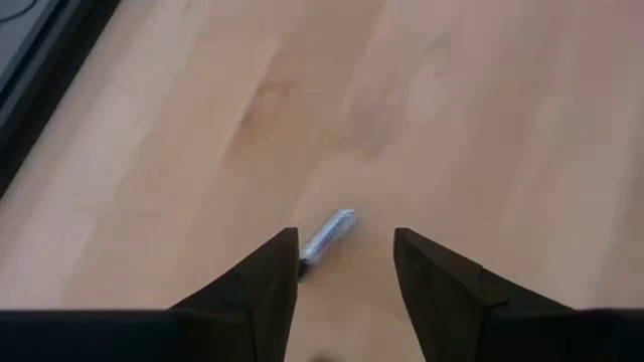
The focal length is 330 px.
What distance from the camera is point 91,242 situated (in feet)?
0.595

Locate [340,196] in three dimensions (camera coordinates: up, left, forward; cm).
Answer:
(-0.6, -0.8, 17.0)

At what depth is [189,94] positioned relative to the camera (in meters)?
0.193

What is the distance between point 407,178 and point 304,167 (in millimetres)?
54

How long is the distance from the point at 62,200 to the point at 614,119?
0.994ft

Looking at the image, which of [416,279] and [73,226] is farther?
[73,226]

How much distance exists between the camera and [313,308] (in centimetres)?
16.0

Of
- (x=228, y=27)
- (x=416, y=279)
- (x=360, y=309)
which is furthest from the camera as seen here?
(x=228, y=27)

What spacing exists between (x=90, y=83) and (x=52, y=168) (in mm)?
57

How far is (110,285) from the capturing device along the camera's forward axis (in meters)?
0.175

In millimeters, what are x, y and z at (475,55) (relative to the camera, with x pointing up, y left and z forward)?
(71, -82, 177)

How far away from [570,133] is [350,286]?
0.134 meters

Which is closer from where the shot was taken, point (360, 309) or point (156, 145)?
point (360, 309)

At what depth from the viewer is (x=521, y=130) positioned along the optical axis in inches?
6.52

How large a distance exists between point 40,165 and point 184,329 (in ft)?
0.747

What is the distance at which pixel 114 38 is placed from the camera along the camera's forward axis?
0.209m

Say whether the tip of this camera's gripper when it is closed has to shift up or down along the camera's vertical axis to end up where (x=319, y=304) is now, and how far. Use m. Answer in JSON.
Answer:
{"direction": "down", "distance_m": 0.040}

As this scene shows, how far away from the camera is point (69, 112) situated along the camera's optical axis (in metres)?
0.201

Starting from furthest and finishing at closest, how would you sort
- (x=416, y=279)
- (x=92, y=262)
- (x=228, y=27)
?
1. (x=228, y=27)
2. (x=92, y=262)
3. (x=416, y=279)

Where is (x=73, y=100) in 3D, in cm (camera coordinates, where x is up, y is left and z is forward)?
(5.3, 15.8, 20.3)

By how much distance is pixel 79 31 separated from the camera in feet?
0.661

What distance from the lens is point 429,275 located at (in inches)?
3.17

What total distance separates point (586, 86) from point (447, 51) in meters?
0.072

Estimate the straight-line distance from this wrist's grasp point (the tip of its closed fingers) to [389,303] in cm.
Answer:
6.4

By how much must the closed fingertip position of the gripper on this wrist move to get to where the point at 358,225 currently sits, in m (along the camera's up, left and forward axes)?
(-0.002, -0.007, 0.056)

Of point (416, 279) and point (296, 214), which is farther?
point (296, 214)

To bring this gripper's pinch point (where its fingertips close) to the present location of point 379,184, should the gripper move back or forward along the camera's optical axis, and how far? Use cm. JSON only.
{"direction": "forward", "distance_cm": 5.9}
